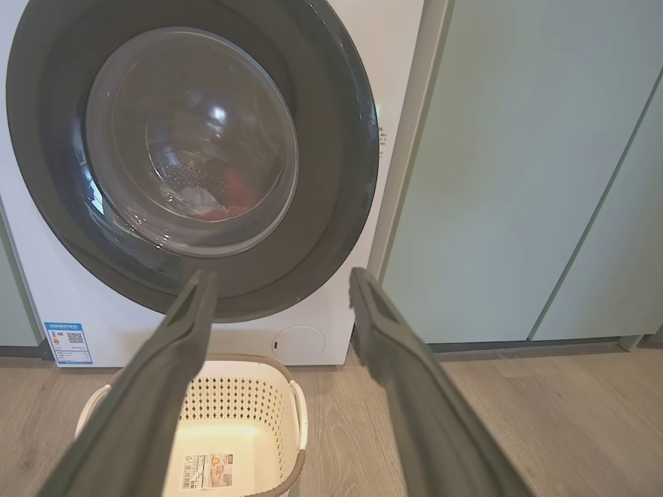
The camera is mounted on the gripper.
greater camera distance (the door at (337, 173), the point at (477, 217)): point at (477, 217)
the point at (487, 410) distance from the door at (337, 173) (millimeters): 620
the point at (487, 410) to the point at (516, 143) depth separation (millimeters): 175
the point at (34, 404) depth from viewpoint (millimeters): 587
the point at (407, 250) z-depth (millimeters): 648
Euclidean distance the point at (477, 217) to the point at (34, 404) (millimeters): 912
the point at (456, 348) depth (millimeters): 835
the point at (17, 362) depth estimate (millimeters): 646
